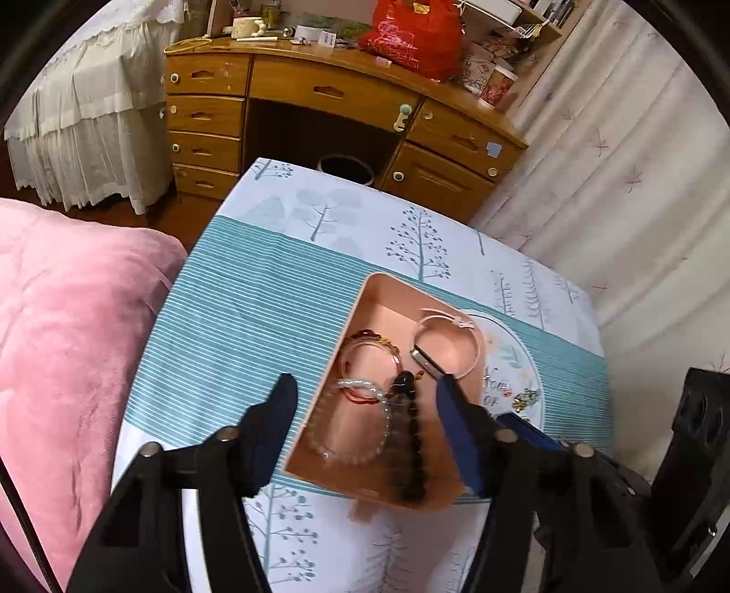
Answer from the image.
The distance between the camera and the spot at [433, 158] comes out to 74.9 cm.
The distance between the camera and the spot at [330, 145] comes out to 106.4 cm.
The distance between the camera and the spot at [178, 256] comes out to 43.7 cm.
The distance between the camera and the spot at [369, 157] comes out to 109.1 cm.
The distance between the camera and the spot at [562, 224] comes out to 50.4 cm.
